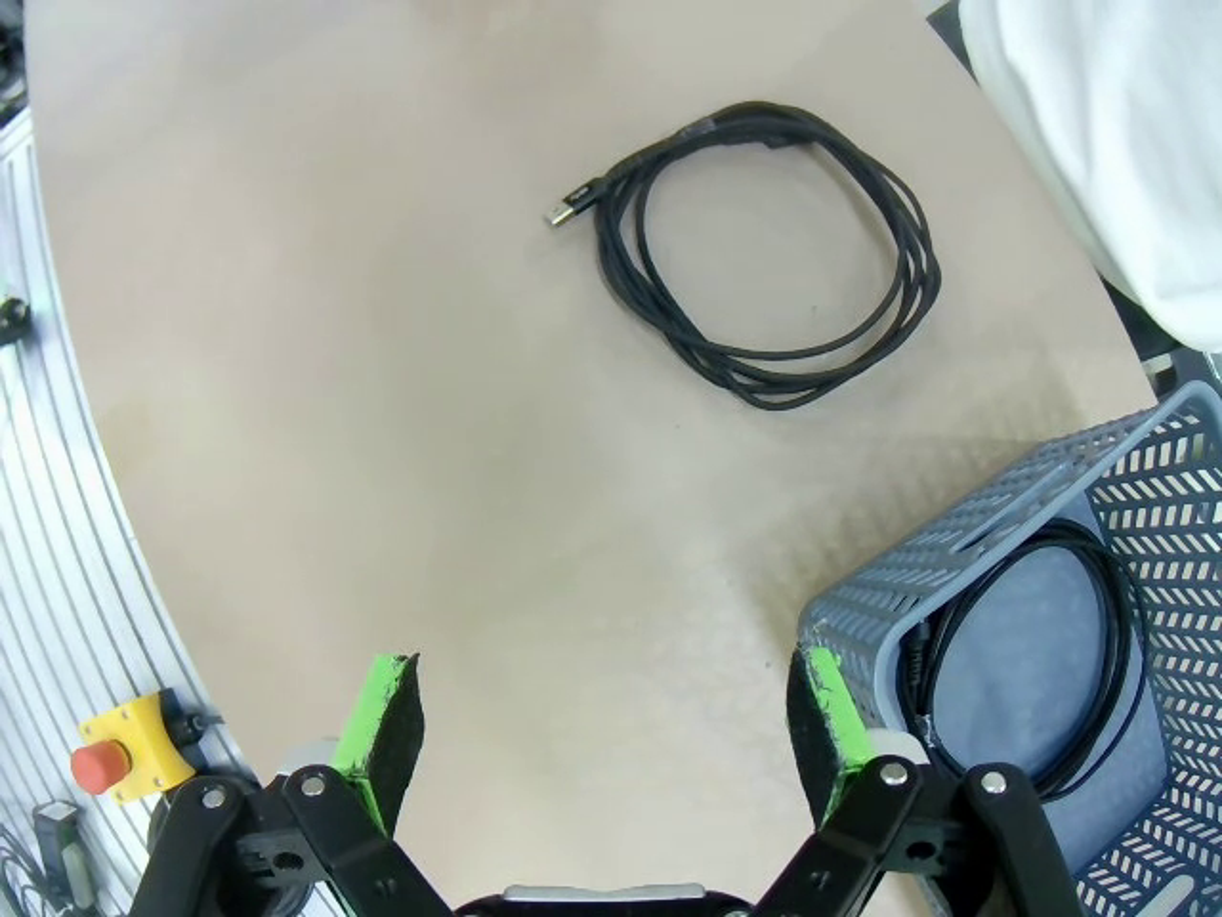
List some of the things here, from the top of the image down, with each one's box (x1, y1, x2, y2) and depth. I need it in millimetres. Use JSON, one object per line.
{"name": "black coiled cable", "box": [548, 101, 941, 411], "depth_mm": 340}
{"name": "gray plastic basket", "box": [800, 382, 1222, 917], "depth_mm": 294}
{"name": "black coiled cable", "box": [897, 520, 1148, 802], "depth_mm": 329}

